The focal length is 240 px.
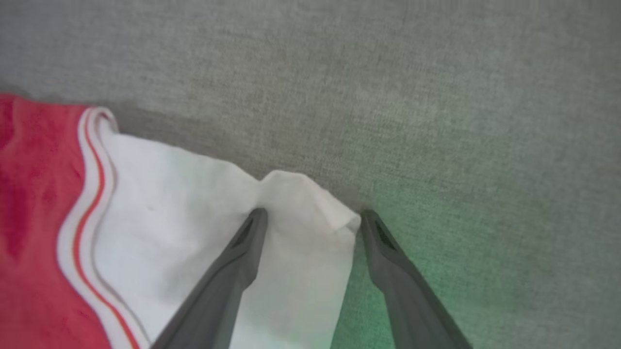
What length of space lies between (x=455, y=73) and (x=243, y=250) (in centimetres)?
11.5

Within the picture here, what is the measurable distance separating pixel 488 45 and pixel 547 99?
34 mm

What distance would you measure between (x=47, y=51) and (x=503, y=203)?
23.4 cm

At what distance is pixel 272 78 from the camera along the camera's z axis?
11.0 cm

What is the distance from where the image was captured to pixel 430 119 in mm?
106

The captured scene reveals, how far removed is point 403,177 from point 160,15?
13.7 centimetres

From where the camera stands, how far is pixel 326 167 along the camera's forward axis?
111 millimetres

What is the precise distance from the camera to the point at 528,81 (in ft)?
0.33

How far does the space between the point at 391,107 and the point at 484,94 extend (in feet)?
0.13

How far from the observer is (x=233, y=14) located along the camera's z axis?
107 millimetres

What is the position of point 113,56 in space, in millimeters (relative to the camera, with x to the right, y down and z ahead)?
(-97, -67, 113)

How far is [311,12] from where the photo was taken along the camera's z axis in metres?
0.11

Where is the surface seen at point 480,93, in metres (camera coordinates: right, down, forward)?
(0.074, -0.043, 0.103)

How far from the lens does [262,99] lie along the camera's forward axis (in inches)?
4.38

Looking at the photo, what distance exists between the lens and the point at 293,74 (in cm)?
11.0

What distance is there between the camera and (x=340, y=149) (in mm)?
110

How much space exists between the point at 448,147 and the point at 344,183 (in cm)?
4.8

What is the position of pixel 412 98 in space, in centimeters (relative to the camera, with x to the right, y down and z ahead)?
(4.5, -4.2, 10.6)
